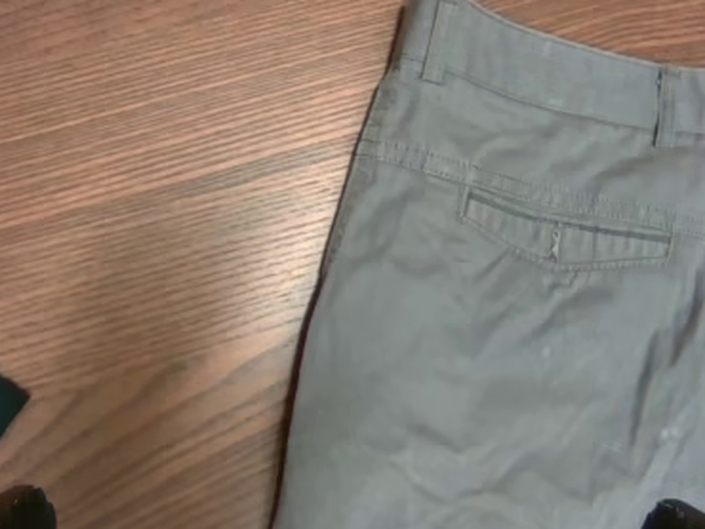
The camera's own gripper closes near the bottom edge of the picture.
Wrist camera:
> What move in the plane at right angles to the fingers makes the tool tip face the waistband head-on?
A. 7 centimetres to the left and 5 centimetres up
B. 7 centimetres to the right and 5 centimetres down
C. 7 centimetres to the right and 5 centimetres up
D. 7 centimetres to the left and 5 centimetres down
C
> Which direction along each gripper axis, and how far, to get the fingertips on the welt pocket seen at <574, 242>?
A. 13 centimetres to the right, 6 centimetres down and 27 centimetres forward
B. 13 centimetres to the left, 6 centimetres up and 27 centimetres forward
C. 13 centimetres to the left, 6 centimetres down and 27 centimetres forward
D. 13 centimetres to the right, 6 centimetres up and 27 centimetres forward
A
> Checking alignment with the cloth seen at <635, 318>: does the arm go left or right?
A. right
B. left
A
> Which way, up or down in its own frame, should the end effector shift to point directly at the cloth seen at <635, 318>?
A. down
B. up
A
